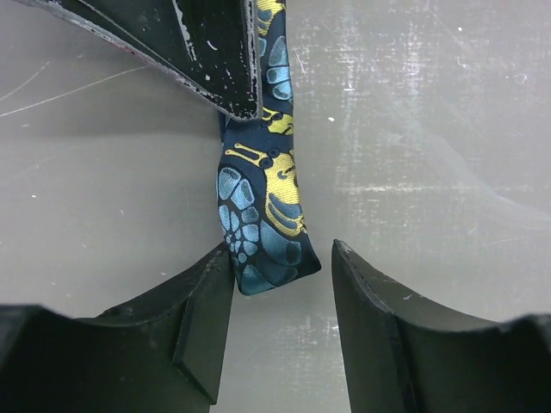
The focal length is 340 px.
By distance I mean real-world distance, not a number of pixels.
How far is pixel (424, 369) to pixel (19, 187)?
About 8.2 inches
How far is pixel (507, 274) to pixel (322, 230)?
About 3.8 inches
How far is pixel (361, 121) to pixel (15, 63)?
About 7.1 inches
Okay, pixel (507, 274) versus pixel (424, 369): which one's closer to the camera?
Pixel (424, 369)
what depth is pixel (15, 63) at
About 6.8 inches
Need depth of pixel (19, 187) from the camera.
About 7.0 inches
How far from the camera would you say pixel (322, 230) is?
About 6.7 inches
